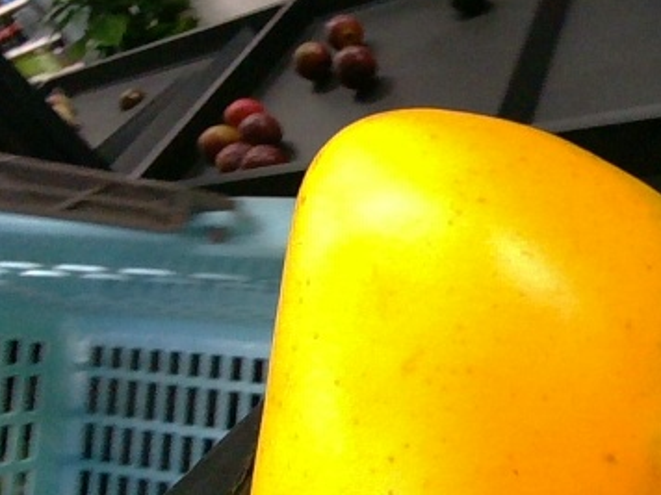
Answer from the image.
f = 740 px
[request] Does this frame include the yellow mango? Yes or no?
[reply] Yes
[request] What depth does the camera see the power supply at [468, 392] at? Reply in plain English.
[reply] There isn't a power supply in this view.
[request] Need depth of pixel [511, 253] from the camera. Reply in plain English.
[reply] Looks like 66 mm.
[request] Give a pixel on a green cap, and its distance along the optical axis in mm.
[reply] I don't see any green cap in this image.
